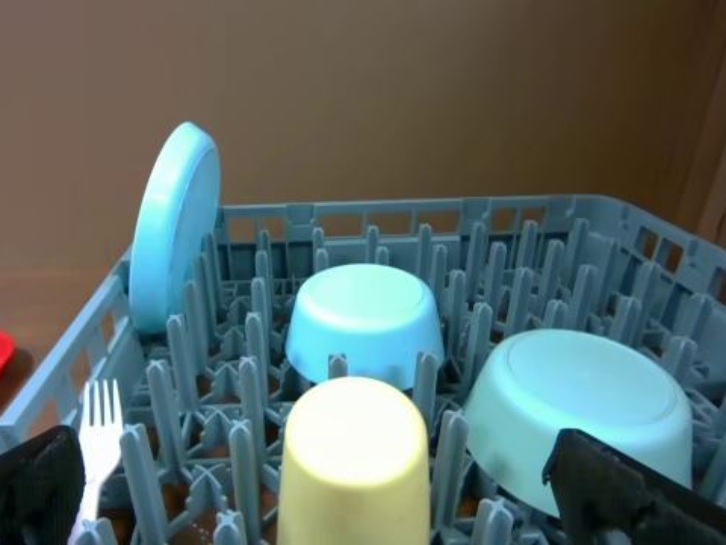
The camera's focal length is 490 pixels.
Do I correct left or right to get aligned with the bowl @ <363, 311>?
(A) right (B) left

A

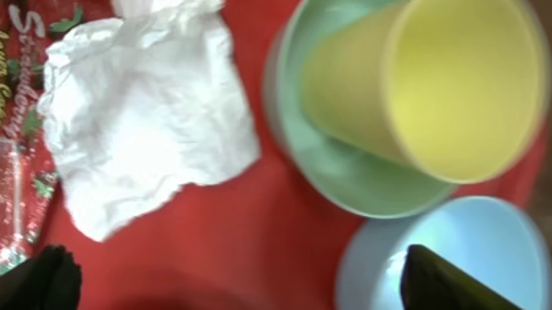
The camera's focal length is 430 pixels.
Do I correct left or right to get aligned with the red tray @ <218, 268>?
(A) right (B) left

B

